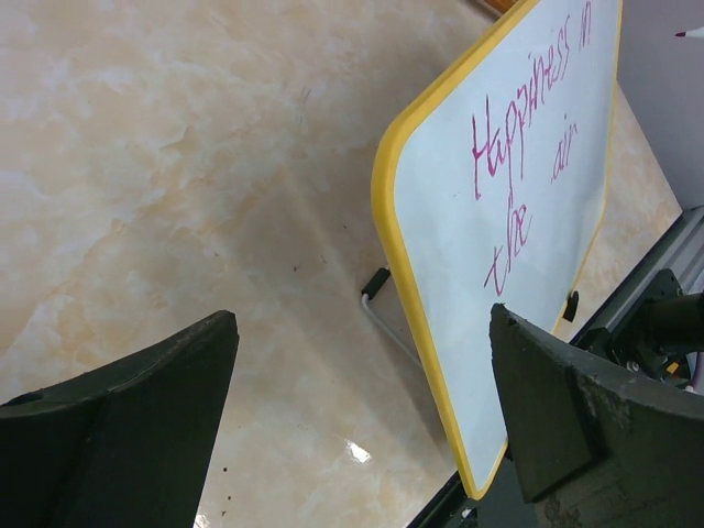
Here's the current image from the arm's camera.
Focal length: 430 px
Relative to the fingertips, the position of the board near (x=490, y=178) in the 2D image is higher.
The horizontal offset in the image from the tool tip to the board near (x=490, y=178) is 5.9 centimetres right.
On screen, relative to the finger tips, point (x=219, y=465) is lower.
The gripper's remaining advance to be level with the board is 7.6 centimetres.
